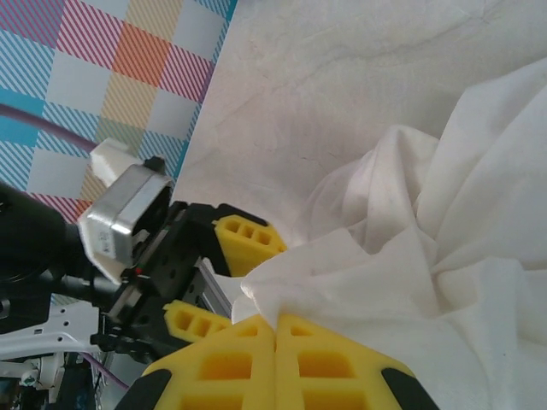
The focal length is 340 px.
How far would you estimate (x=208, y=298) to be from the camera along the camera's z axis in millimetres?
502

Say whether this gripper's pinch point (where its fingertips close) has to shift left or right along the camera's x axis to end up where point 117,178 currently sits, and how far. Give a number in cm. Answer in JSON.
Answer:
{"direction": "left", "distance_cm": 7.9}

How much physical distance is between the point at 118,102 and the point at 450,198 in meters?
0.612

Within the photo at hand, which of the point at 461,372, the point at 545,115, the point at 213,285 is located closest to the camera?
the point at 461,372

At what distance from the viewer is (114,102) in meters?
0.627

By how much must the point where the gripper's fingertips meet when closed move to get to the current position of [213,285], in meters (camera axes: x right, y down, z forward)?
(-0.086, 0.085, 0.414)

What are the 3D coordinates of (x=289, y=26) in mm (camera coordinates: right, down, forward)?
(28, -249, 463)

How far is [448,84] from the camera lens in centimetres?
27.2

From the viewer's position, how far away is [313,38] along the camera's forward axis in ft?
1.368

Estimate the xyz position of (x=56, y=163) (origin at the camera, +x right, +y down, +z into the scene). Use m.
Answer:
(-0.394, -0.079, 0.617)

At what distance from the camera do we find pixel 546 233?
167mm

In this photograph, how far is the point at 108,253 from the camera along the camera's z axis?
0.612 ft

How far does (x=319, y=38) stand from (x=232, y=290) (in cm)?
34.7

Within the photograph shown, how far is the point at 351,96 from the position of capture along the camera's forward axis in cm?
35.3

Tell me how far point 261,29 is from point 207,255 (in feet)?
1.339

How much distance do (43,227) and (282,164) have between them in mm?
278

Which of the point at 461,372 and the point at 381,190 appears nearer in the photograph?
the point at 461,372

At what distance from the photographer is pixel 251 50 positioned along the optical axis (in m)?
0.534

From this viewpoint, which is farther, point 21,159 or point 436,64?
point 21,159

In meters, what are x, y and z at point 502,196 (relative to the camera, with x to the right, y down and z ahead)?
(0.127, -0.006, 0.180)

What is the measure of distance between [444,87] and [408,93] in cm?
3.3

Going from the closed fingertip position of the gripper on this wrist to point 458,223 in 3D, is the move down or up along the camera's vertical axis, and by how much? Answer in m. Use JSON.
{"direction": "up", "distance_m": 0.025}

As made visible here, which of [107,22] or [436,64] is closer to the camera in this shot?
[436,64]

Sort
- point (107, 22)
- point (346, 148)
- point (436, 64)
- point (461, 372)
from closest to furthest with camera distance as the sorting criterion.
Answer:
point (461, 372)
point (436, 64)
point (346, 148)
point (107, 22)

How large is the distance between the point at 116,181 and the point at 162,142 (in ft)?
1.863

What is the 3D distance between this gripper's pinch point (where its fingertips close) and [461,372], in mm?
94

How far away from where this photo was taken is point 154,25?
60.9cm
